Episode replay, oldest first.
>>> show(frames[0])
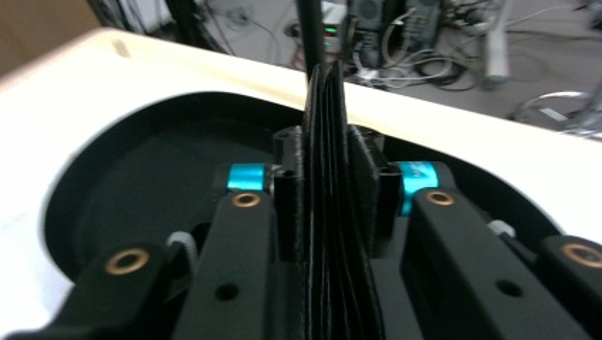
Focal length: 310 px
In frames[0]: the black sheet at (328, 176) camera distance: 10 centimetres
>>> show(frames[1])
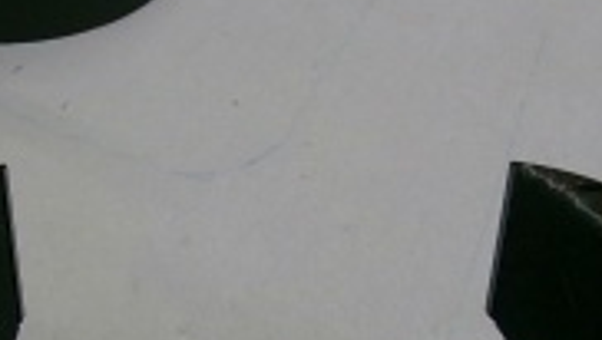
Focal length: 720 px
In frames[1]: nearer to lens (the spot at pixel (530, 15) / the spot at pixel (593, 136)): the spot at pixel (593, 136)
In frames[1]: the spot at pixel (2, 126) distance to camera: 23 centimetres
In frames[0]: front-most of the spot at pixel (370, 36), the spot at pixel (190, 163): the spot at pixel (190, 163)
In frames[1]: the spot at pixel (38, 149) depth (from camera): 23 centimetres
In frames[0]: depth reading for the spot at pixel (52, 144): 27 centimetres
